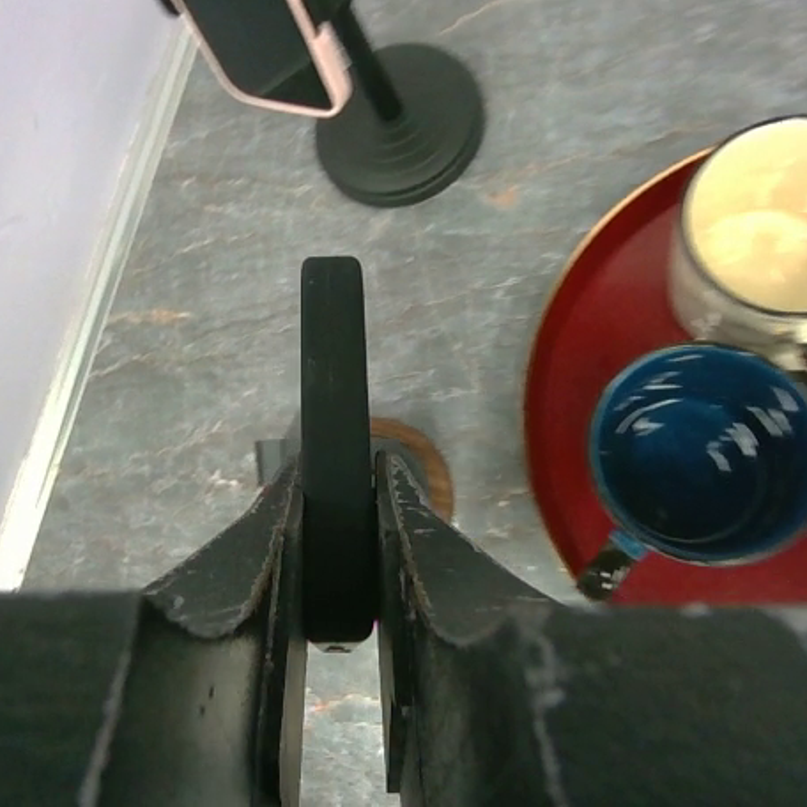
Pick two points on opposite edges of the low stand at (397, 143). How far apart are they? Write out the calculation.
Physical span ≈ 10.8 cm
Edges: (389, 206), (412, 45)
Span in pixels = sqrt((412 - 389)^2 + (206 - 45)^2) = 163 px
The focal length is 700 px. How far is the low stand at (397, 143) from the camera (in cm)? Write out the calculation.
Depth = focal length * physical span / span in pixels = 700 * 10.8 / 163 = 46.4 cm
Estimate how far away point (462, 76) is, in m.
0.43
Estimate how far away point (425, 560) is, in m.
0.09
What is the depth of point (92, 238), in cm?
56.8
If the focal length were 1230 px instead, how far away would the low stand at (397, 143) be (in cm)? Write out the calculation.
Depth = focal length * physical span / span in pixels = 1230 * 10.8 / 163 = 81.5 cm
